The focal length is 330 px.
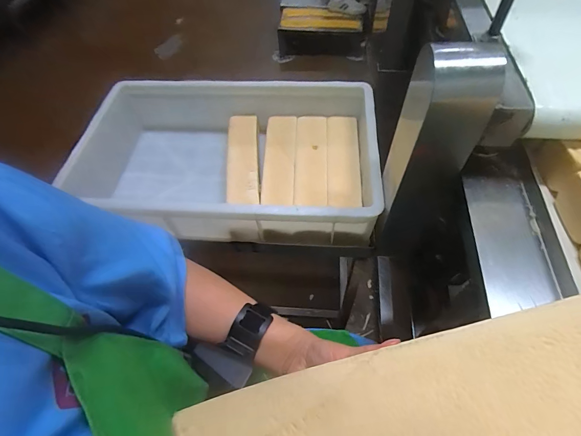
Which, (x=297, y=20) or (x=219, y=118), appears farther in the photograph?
(x=297, y=20)

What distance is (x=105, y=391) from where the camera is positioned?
0.208 m

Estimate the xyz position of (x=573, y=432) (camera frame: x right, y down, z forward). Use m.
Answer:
(0.155, 0.118, 0.179)

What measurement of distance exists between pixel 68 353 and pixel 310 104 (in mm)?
789

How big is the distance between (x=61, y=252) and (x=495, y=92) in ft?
1.490

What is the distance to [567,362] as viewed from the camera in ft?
0.645

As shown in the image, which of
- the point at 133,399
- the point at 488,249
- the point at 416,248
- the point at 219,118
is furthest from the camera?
the point at 219,118

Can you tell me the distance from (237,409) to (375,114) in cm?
69.8

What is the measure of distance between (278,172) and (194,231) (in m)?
0.244

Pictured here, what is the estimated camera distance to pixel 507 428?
7.58 inches

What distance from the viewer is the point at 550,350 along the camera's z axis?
0.666 ft

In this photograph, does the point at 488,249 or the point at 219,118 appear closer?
the point at 488,249

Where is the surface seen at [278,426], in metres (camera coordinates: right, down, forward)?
(-0.009, 0.160, 0.250)

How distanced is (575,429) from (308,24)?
248.8 cm

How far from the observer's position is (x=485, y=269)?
0.373 metres

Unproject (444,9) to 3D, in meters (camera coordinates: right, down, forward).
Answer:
(0.334, -0.451, 0.704)

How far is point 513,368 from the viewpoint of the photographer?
20.7 cm

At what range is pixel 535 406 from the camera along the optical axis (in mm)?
192

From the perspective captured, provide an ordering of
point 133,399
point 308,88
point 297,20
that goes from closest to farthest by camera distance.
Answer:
point 133,399
point 308,88
point 297,20

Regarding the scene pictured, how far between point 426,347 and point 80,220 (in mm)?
279

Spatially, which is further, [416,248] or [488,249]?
[416,248]

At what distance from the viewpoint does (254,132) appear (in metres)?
0.848

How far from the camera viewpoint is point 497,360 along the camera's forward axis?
212mm
